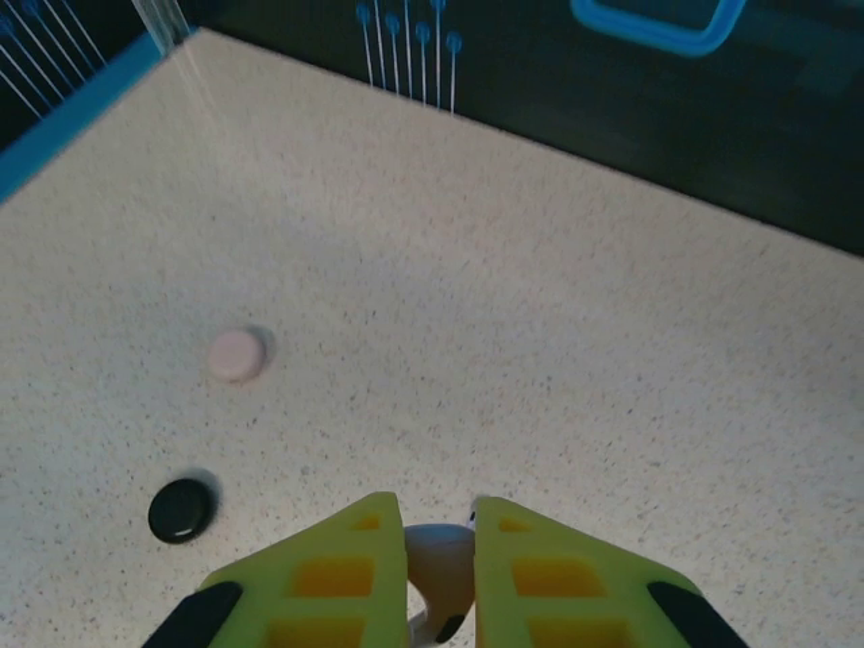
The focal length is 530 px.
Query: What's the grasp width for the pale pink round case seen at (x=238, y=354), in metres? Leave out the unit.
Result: 0.048
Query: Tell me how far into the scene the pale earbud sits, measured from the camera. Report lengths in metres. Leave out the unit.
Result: 0.088
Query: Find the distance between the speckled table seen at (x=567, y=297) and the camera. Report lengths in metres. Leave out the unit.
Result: 0.498
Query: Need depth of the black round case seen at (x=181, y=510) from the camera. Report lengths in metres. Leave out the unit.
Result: 0.400
